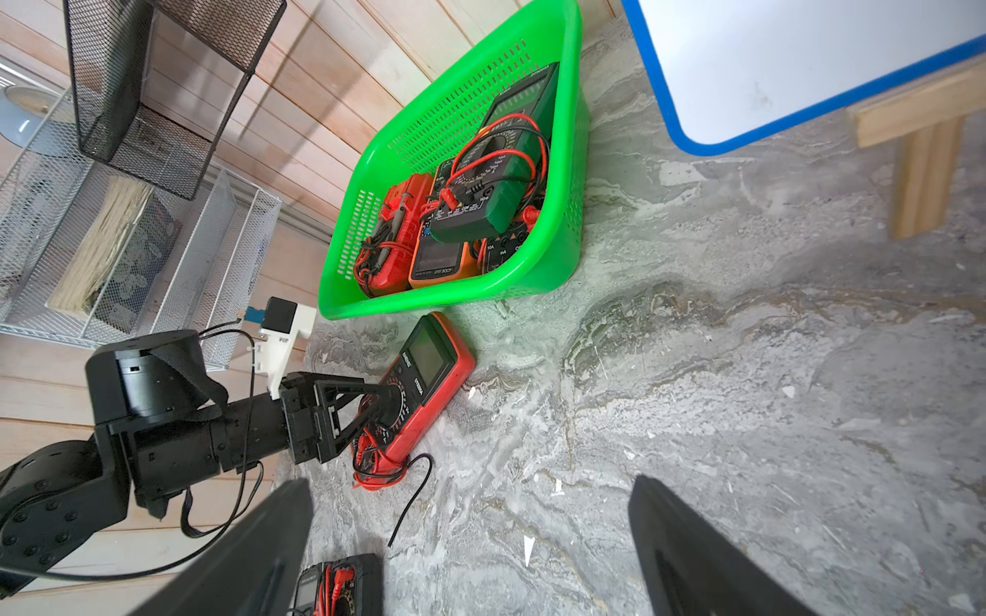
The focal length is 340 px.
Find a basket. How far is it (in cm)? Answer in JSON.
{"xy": [539, 37], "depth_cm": 33.7}
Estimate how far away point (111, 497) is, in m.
0.248
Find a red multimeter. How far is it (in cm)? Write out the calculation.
Position in the image: (433, 366)
Endpoints: (357, 481), (456, 329)
Apparent span = √((456 - 357)² + (481 - 329)²) = 181 px
Physical span ≈ 18.8 cm
Distance = focal length · physical span / apparent span = 340 · 18.8 / 181 = 35.3 cm
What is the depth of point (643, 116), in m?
0.315
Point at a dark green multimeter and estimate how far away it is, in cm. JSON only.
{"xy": [491, 187], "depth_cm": 26.6}
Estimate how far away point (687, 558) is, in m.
0.077
